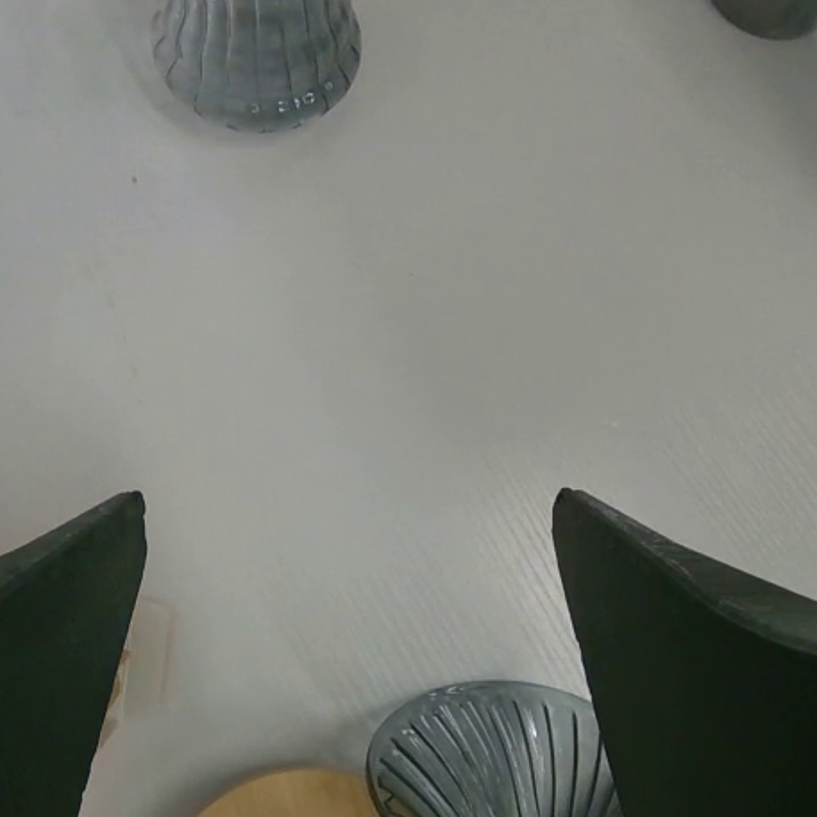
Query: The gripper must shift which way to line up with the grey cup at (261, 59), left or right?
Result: left
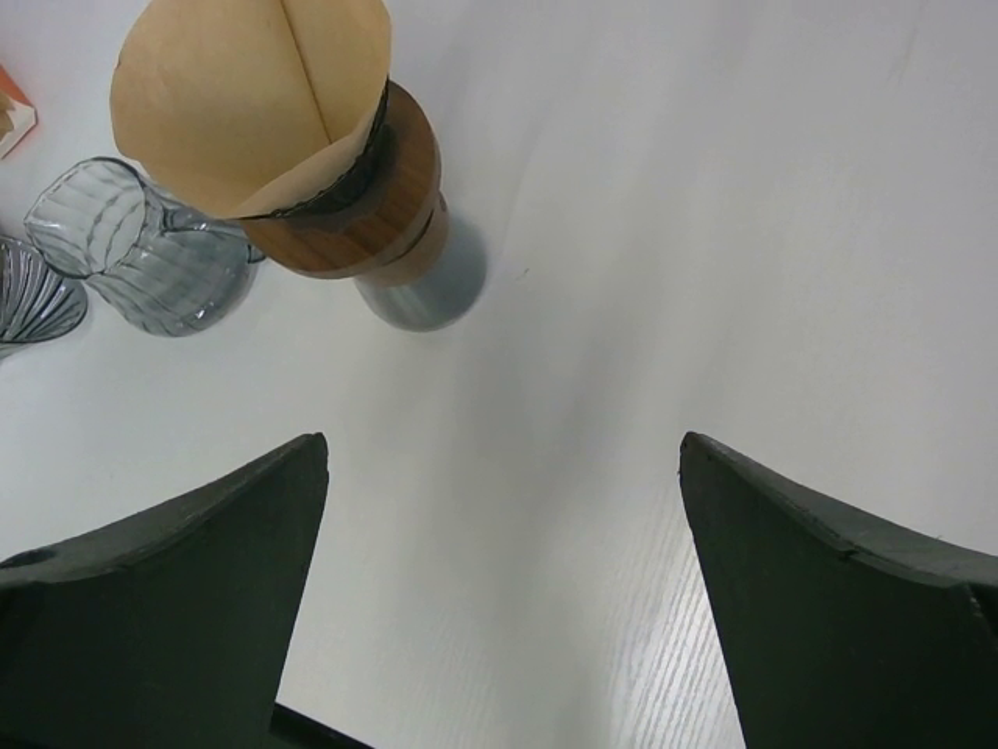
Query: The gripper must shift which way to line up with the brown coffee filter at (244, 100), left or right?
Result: left
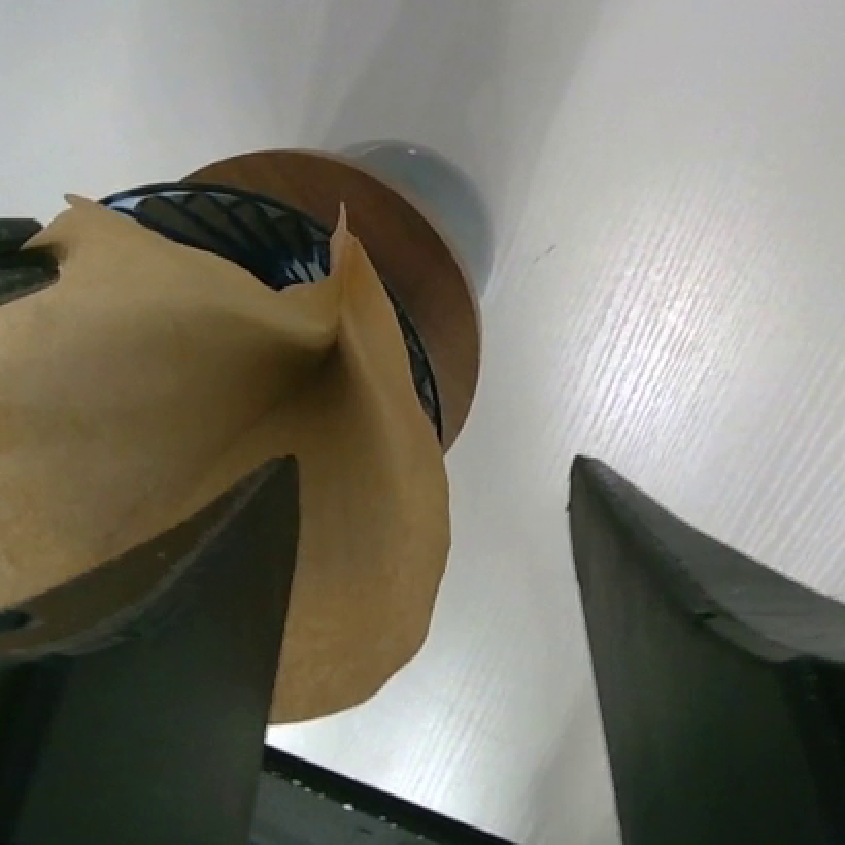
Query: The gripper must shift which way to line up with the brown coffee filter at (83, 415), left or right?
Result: left
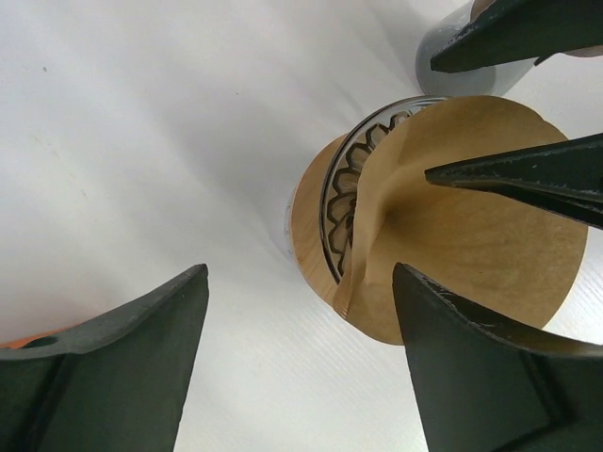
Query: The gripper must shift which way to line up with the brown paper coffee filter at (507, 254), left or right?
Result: right
